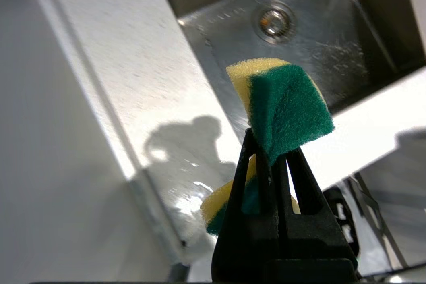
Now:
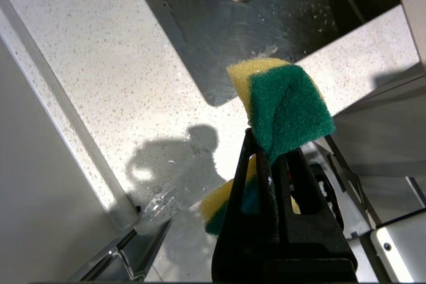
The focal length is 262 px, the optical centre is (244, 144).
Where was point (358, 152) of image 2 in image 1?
[380, 180]
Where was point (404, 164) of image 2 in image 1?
[425, 197]
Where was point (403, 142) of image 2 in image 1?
[424, 178]
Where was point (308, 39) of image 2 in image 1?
[337, 82]
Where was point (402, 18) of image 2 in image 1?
out of view
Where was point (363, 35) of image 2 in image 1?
[390, 96]
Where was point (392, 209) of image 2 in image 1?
[410, 237]
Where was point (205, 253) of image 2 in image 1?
hidden
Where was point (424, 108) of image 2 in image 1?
out of view
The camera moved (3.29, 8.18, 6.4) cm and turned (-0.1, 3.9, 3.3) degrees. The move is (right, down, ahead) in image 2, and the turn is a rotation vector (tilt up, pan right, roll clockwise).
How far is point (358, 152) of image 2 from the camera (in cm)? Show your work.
Match in image 1: (380, 180)
Lens distortion: small
With the camera's turn undone = (380, 180) rotated by (0.1, -3.9, -3.3) degrees = (360, 171)
Disparity in y = 171 - 152 = 19 px
Pixels from centre = 171 - 144 = 27 px
Depth = (focal length · move down - pixels from centre · move ahead) / disparity = (262 · 8.18 - 27 · 6.4) / 19 = (2143.16 - 172.8) / 19 = 1970.36 / 19 = 103.7 cm
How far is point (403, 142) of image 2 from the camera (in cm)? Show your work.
Match in image 1: (424, 178)
Lens distortion: small
With the camera's turn undone = (424, 178) rotated by (0.1, -3.9, -3.3) degrees = (400, 167)
Disparity in y = 167 - 142 = 25 px
Pixels from centre = 167 - 144 = 23 px
Depth = (focal length · move down - pixels from centre · move ahead) / disparity = (262 · 8.18 - 23 · 6.4) / 25 = (2143.16 - 147.2) / 25 = 1995.96 / 25 = 79.8 cm
